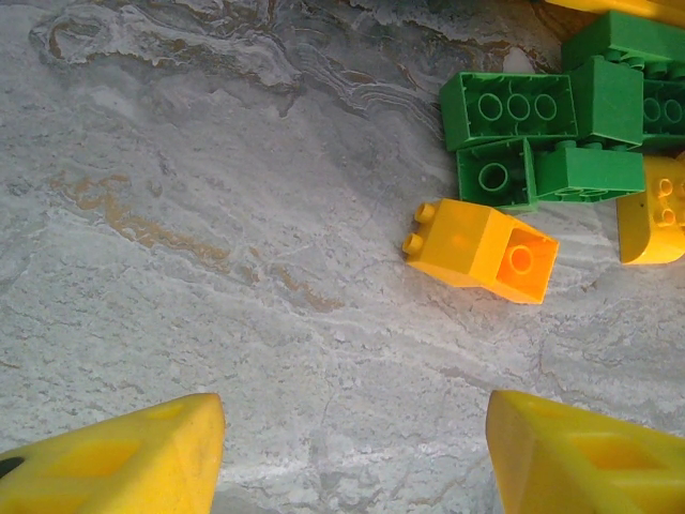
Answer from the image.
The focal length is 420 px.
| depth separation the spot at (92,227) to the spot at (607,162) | 36 mm. |
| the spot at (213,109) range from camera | 179 mm. |
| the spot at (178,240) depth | 171 mm. |
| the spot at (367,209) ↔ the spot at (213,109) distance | 80 mm. |
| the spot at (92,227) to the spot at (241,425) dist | 99 mm. |
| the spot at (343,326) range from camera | 189 mm. |
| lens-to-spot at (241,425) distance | 173 mm. |
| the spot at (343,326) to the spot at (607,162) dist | 148 mm. |
